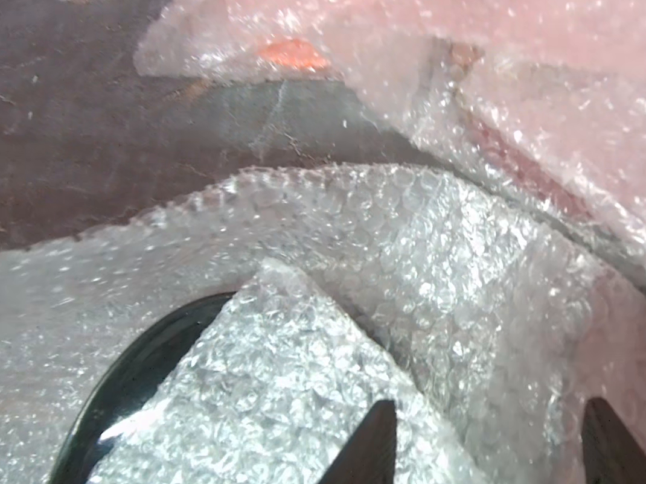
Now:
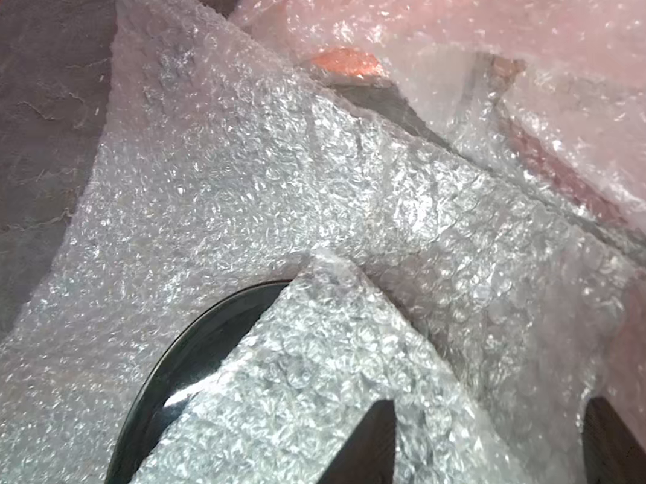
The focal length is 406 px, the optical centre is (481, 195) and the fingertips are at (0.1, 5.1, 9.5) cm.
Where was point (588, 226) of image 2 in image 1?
[554, 222]
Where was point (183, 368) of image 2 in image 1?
[122, 393]
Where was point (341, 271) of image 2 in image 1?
[290, 280]
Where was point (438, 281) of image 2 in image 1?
[400, 287]
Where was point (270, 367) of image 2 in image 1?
[212, 389]
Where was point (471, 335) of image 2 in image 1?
[437, 342]
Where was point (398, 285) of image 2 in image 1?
[359, 292]
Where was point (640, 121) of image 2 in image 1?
[606, 108]
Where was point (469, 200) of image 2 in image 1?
[430, 199]
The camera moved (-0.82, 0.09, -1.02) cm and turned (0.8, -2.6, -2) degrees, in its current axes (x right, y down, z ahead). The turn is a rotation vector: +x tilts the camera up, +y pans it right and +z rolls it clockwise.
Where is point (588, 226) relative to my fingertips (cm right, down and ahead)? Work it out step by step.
Same point in image 1: (554, 222)
Lens distortion: small
With the camera's turn undone = (554, 222) rotated by (-0.8, 2.6, 2) degrees = (572, 231)
Parallax in x = 572 - 588 = -16 px
Pixels from centre = 572 - 481 = 91 px
Depth = (focal length * move right - pixels from centre * move ahead) / parallax = (406 * (-0.82) - 91 * (-1.02)) / (-16) = (-332.92 - (-92.82)) / (-16) = -240.1 / (-16) = 15.0 cm
Right of the camera ≈ 3.9 cm
Down from the camera ≈ 1.0 cm
Offset = (right, down, depth) - fingertips = (3.9, 1.0, 15.0) - (0.1, 5.1, 9.5) = (3.8, -4.1, 5.5) cm
Would the fingertips close on that exact spot? no
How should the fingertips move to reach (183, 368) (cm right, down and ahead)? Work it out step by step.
Same point in image 1: (122, 393)
Lens distortion: small
With the camera's turn undone = (122, 393) rotated by (-0.8, 2.6, 2) degrees = (145, 380)
Parallax in x = 145 - 183 = -38 px
Pixels from centre = 145 - 481 = -336 px
Depth = (focal length * move right - pixels from centre * move ahead) / parallax = (406 * (-0.82) - (-336) * (-1.02)) / (-38) = (-332.92 - 342.72) / (-38) = -675.64 / (-38) = 17.8 cm
Right of the camera ≈ -13.1 cm
Down from the camera ≈ 7.1 cm
Offset = (right, down, depth) - fingertips = (-13.1, 7.1, 17.8) - (0.1, 5.1, 9.5) = (-13.2, 2.0, 8.3) cm
Would the fingertips close on that exact spot? no
